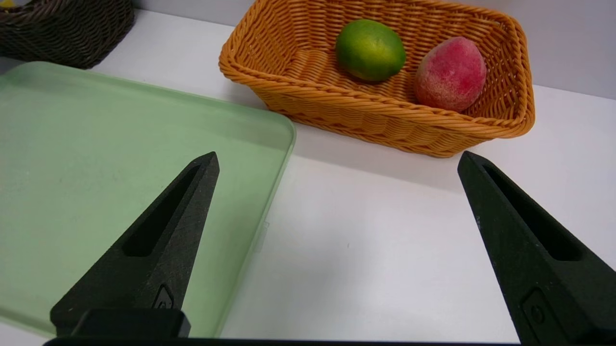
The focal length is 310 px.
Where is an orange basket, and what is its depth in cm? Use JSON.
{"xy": [276, 55], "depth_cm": 38.9}
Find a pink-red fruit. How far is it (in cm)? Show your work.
Position in the image: (450, 80)
Opposite edges: (418, 67), (485, 78)
Apparent span = sqrt((485 - 418)**2 + (78 - 67)**2) = 68 px
Physical span ~ 6.8 cm
Distance from the camera = focal length * physical span / apparent span = 310 * 6.8 / 68 = 31.0 cm
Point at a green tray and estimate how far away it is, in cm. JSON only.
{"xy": [103, 135], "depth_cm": 35.0}
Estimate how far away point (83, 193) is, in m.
0.310
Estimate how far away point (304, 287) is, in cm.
26.7
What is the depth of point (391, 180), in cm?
32.8
